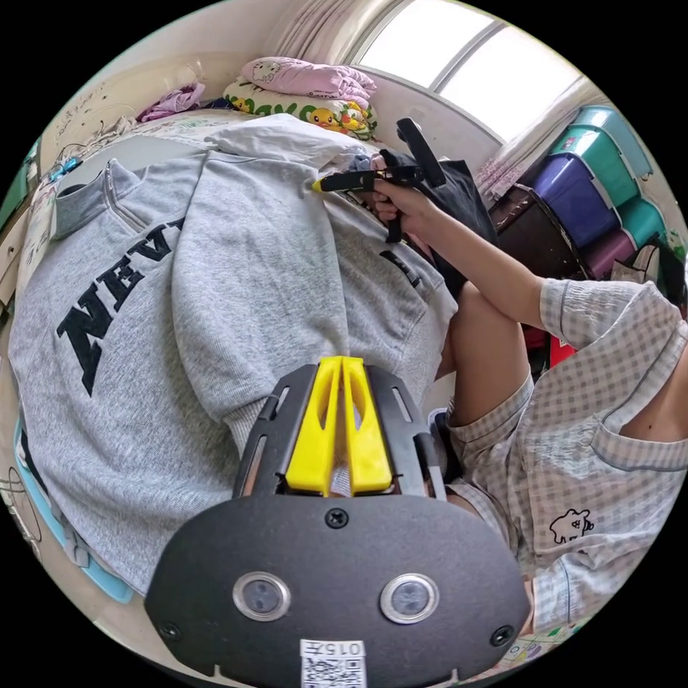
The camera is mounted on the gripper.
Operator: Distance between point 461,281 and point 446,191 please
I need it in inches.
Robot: 11.0
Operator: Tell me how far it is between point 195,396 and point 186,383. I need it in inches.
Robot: 0.7
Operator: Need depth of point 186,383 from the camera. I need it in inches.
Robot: 7.1
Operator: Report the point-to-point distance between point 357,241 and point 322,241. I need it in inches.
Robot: 3.1
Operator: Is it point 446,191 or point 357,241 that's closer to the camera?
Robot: point 357,241
